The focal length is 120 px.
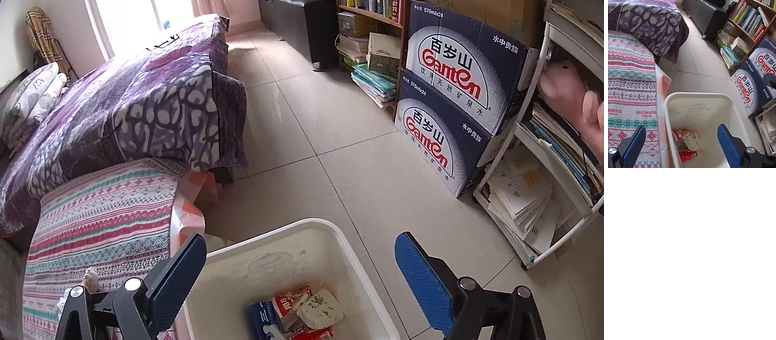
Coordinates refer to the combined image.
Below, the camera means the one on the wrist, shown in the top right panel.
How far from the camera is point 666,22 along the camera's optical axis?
45.2cm

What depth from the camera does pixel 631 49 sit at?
344 millimetres

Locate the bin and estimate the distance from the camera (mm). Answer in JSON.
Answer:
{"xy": [699, 98], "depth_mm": 328}

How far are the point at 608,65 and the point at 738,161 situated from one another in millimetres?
328

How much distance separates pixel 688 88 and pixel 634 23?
456mm

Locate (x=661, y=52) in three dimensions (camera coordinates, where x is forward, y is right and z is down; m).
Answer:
(0.504, -0.131, -0.143)

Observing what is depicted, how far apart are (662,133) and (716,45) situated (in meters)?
1.235

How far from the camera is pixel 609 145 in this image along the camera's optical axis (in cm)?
15.1

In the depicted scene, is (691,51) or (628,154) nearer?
(628,154)

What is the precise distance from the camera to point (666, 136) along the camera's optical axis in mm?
215

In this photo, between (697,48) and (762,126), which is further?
(697,48)

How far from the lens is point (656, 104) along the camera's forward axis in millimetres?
246

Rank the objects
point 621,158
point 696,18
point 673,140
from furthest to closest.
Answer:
1. point 696,18
2. point 673,140
3. point 621,158

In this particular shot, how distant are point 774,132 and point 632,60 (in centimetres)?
86.8

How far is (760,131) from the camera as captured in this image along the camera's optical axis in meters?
0.674

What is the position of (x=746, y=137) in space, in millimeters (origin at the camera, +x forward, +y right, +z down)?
(291, 160, 149)

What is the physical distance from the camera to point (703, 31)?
3.945ft

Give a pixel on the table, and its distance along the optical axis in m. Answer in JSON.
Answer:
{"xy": [622, 77], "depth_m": 0.248}

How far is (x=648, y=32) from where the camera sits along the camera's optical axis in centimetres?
45.1
